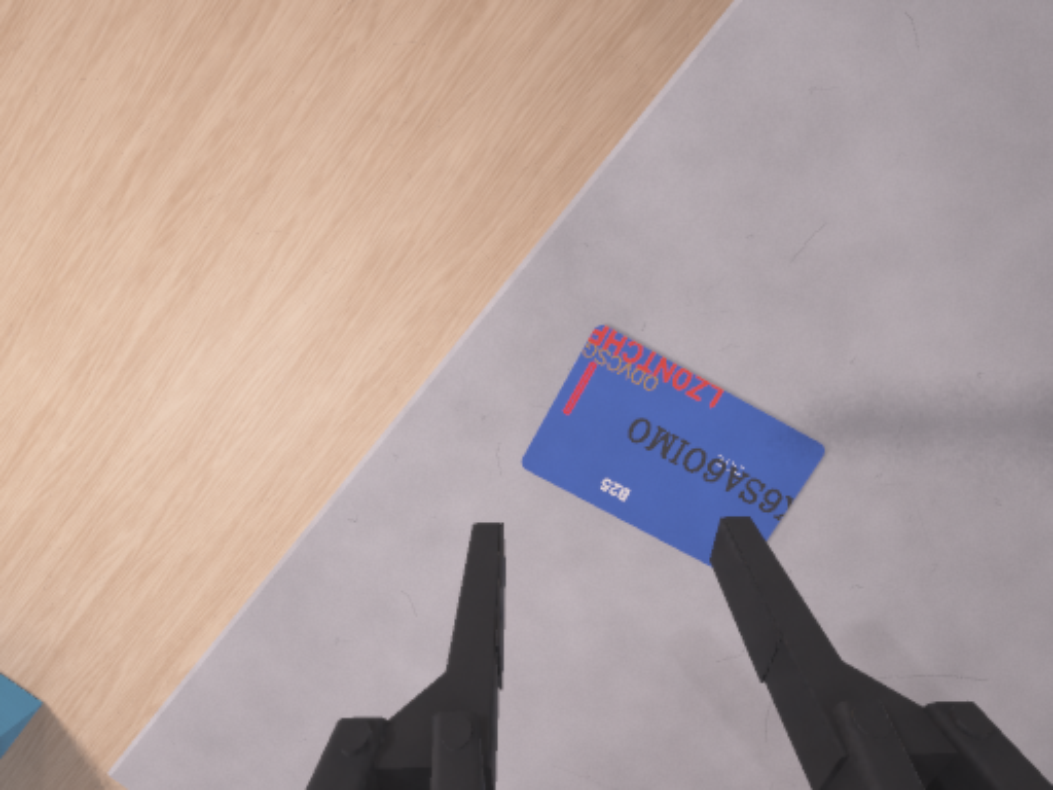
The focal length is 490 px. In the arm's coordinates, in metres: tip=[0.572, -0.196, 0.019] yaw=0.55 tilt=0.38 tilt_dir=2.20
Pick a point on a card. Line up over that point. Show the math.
Card: at (667, 447)
Spot straight below the gripper: (589, 476)
Gap right in the image ≈ 0.026 m
Gap up in the image ≈ 0.010 m
Image right, in the arm's axes = (cos(yaw), sin(yaw)) = (cos(0.55), sin(0.55)) = (0.853, 0.523)
Image up, in the arm's axes = (-sin(yaw), cos(yaw)) = (-0.523, 0.853)
Move = gap right × image right + gap up × image up = 0.026 × (0.853, 0.523) + 0.010 × (-0.523, 0.853) = (0.017, 0.022) m
New position = tip + move = (0.572, -0.196) + (0.017, 0.022) = (0.589, -0.174) m
Length of the move = √(0.017² + 0.022²) = 0.028 m
Lined up before moving (within 0.02 m)? 0.028 ≥ 0.02, so no
